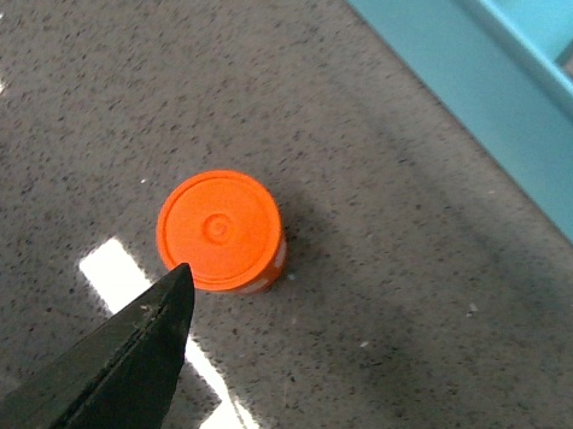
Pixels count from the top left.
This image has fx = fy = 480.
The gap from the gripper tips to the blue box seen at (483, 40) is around 5.5 inches.
